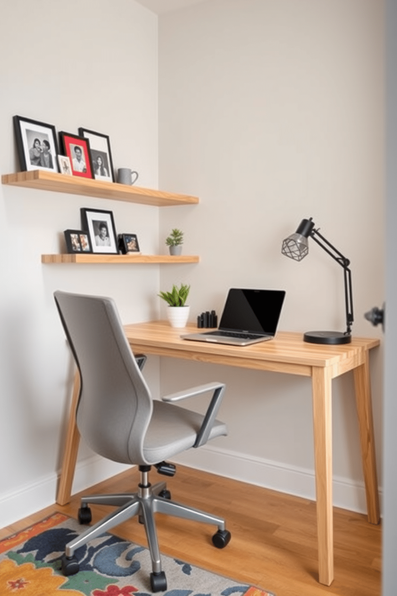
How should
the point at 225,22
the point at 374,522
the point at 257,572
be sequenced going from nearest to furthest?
the point at 257,572 → the point at 374,522 → the point at 225,22

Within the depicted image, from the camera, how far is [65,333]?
2.33 m

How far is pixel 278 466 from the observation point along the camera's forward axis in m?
2.70

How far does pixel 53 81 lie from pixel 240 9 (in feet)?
3.40

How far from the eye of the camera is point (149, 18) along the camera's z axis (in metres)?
2.98

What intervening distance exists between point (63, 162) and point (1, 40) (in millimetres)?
540

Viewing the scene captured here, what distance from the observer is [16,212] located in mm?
2322

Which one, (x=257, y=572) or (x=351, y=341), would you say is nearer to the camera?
(x=257, y=572)

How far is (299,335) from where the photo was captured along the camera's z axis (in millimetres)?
2547

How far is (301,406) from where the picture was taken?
2.63 metres

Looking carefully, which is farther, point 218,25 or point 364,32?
point 218,25

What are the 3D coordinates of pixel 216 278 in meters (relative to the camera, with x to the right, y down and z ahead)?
(0.10, -0.10, 2.90)

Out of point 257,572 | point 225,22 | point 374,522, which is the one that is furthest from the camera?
point 225,22

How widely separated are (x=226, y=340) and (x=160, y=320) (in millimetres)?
855

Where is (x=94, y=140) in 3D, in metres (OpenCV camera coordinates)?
(-0.51, -0.78, 2.66)

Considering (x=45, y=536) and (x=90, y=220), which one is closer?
(x=45, y=536)

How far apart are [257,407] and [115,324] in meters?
1.25

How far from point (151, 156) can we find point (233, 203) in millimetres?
599

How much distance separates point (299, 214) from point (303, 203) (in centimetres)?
6

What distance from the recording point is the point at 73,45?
255 cm

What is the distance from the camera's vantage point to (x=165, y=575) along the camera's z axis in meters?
1.94

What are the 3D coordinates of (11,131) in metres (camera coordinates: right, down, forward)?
(-0.79, -0.71, 2.28)

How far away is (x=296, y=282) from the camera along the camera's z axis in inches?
103
